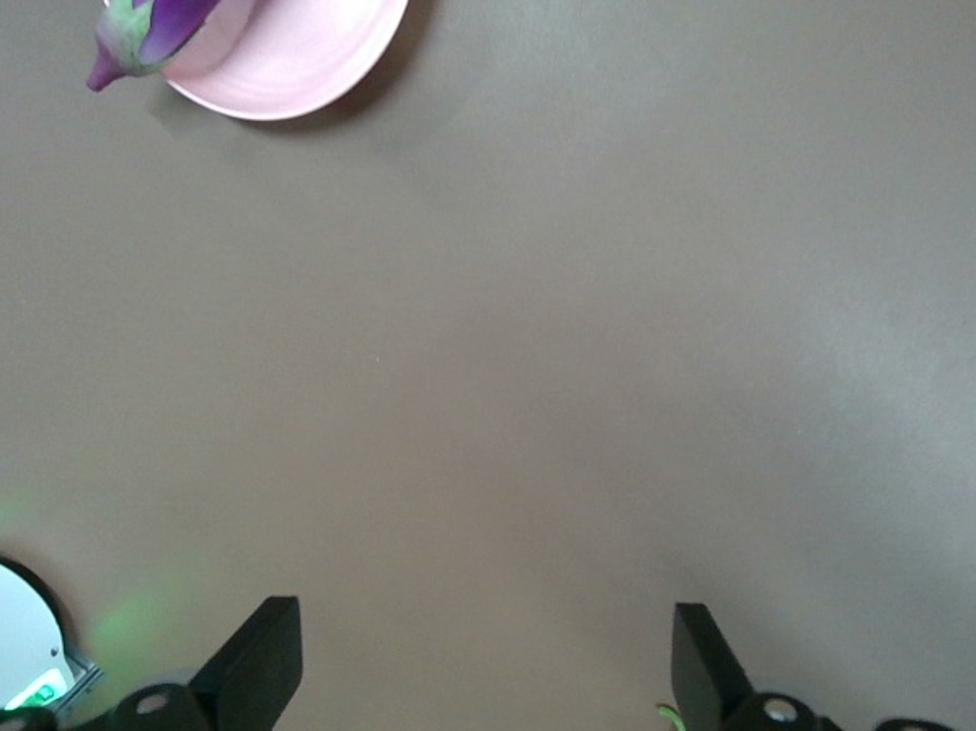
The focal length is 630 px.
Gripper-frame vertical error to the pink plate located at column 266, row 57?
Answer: 24.4 centimetres up.
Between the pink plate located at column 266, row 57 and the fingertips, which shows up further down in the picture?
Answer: The fingertips.
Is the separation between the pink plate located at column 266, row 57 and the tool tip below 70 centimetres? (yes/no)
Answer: Yes.
